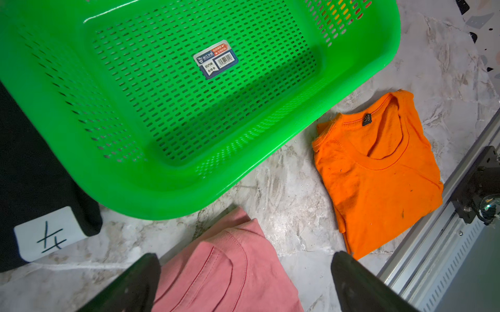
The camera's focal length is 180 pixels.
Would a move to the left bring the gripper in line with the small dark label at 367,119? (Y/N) N
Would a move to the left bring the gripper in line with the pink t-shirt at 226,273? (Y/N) Y
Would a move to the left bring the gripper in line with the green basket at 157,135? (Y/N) Y
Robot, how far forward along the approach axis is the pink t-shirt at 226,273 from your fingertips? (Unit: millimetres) 63 millimetres
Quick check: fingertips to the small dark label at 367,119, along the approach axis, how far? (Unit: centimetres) 23.3 centimetres
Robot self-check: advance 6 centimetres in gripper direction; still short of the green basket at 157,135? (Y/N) Y
